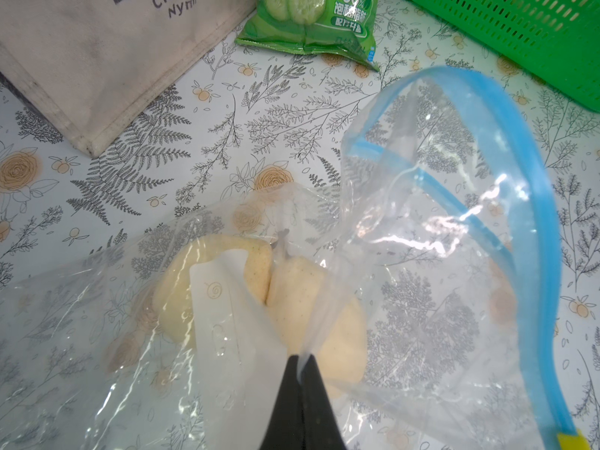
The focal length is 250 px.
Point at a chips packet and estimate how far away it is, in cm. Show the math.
Location: (302, 27)
Edge pixels: (239, 35), (373, 35)
Apparent span = 373 - 239 = 134 px
Real span: about 14.8 cm
Distance from the camera = focal length * real span / apparent span = 250 * 14.8 / 134 = 27.6 cm
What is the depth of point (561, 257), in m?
0.245
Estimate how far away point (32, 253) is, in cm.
22.6
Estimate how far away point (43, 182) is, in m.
0.245
